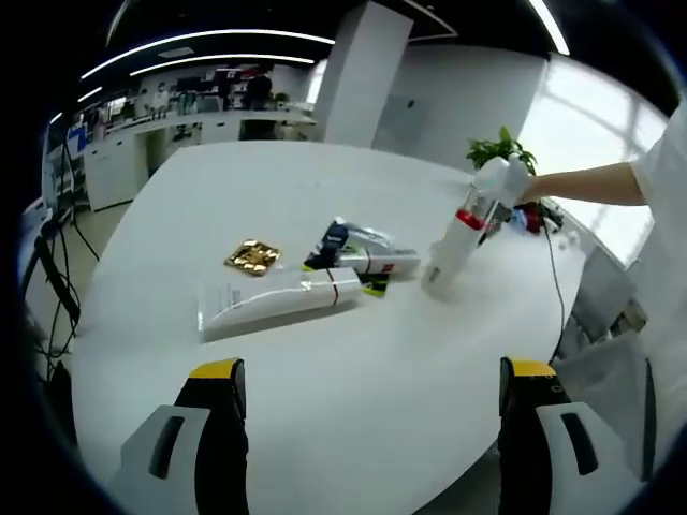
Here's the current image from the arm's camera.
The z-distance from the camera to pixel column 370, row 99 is 225.7 centimeters.
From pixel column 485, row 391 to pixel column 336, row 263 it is 25.1 centimeters.
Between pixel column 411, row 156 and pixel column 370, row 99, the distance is 100.0 centimeters.
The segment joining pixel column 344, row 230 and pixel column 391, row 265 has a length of 12.2 centimeters.
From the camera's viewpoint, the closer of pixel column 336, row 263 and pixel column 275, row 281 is pixel column 275, row 281.
